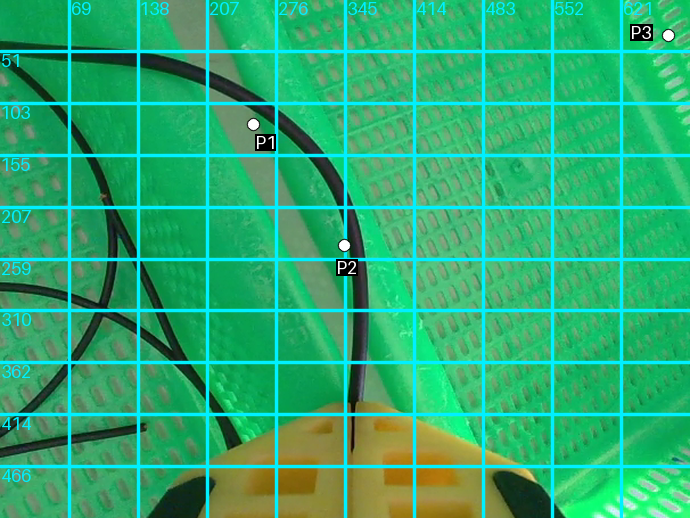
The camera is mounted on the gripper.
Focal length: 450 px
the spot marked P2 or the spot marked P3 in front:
The spot marked P2
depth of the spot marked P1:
101 mm
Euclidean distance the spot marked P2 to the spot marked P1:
34 mm
